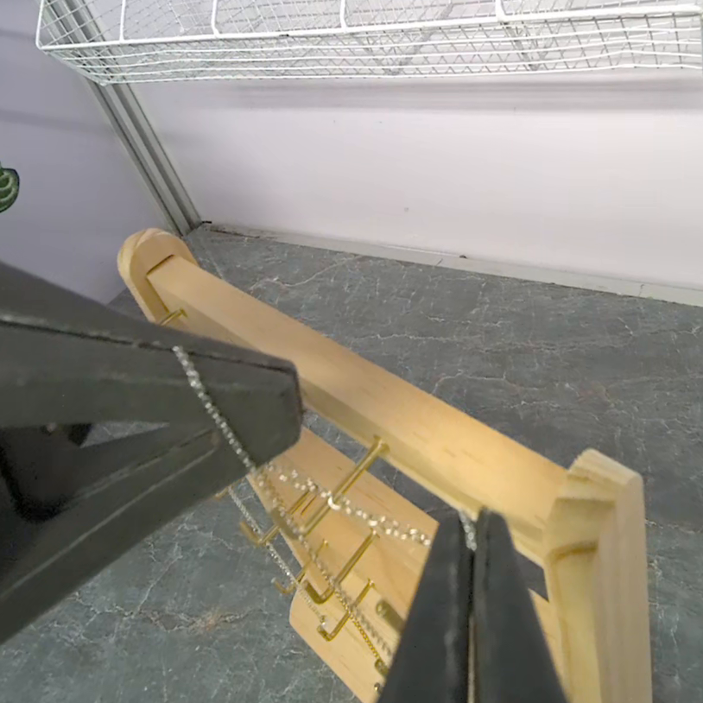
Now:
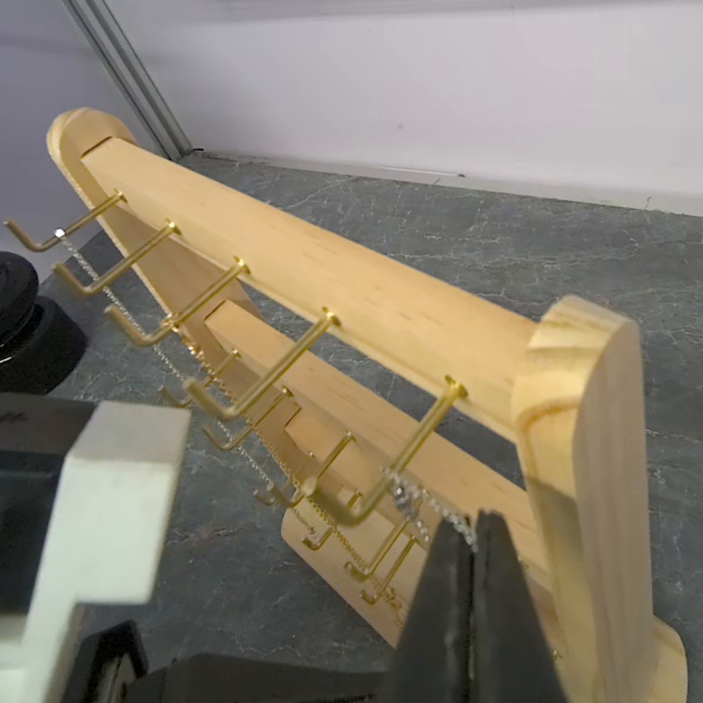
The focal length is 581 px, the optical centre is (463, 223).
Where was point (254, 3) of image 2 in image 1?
[272, 92]
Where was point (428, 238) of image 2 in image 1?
[432, 320]
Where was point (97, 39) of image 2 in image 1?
[119, 118]
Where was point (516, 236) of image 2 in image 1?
[516, 320]
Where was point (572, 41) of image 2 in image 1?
[570, 141]
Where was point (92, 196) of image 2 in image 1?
[154, 310]
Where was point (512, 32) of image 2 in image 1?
[515, 130]
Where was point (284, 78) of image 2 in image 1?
[297, 160]
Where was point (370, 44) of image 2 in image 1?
[380, 134]
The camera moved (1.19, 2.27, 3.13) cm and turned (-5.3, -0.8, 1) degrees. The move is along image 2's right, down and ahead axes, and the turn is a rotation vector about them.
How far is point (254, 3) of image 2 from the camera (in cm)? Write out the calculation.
In image 1: (272, 92)
Lens distortion: small, but non-square pixels can throw off triangulation
Depth by eye ≈ 62.2 cm
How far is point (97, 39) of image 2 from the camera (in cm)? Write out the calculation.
In image 1: (119, 118)
Lens distortion: small, but non-square pixels can throw off triangulation
Depth by eye ≈ 72.9 cm
